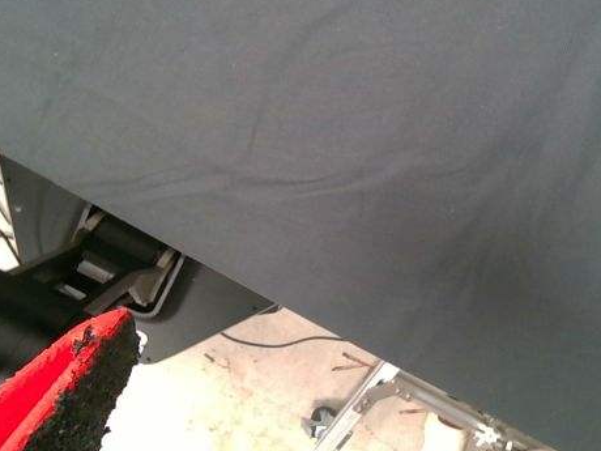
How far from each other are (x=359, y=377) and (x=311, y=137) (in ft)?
3.975

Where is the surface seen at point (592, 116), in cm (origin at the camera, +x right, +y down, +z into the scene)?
(16.9, -6.3, 27.4)

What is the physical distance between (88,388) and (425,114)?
0.249 meters

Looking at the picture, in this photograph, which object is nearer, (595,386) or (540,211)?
(540,211)

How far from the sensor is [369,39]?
276mm

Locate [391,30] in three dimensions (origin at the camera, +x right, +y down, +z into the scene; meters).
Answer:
(0.051, -0.109, 0.272)

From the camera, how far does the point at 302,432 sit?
1.479 m

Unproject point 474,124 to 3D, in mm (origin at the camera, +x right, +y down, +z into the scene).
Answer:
(103, -59, 286)

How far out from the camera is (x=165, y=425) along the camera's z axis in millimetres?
1493

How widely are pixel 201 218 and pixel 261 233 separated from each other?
4.0cm

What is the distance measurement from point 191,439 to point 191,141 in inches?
54.48

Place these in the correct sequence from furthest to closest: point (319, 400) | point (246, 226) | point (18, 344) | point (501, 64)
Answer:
point (319, 400)
point (18, 344)
point (246, 226)
point (501, 64)

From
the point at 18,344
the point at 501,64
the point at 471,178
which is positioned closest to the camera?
the point at 501,64

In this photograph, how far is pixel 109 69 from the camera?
0.303 m

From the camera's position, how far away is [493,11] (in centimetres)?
26.0

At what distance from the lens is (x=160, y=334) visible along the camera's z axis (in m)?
1.092

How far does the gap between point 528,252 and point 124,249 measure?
751 millimetres

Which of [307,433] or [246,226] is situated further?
[307,433]

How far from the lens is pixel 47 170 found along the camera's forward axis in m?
0.337

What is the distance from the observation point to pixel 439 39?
0.270 m

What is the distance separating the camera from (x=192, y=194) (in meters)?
0.329

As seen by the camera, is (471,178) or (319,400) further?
(319,400)

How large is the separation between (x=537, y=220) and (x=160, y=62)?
9.81 inches
